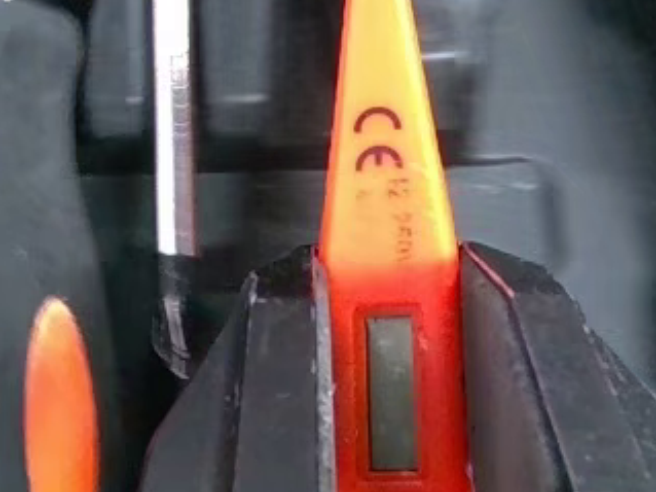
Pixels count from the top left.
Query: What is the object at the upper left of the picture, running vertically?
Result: It is a thin, shiny metal rod that looks like a tool shaft.
Query: Tell me the distance from the camera to the spot at pixel (256, 466). Tell me briefly.
Result: Looks like 62 millimeters.
Query: camera to the spot at pixel (38, 484) longer than camera to the spot at pixel (605, 122)? Return a boolean.
Result: false
Query: What depth would a depth sensor at the camera report for the slim orange tester screwdriver at (381, 231)? Tell me briefly.
Result: That's 91 millimeters.
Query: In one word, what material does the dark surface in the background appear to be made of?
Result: Plastic
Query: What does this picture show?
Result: A close-up of a bright orange tool with a small display window between two black gripper jaws, above a dark molded plastic surface with a metal rod and another orange item to the left.
Query: distance between the spot at pixel (533, 297) and the spot at pixel (447, 239)? Tell me briefly.
Result: That's roughly 14 millimeters.
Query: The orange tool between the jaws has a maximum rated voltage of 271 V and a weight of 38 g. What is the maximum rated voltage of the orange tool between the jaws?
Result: 271 V
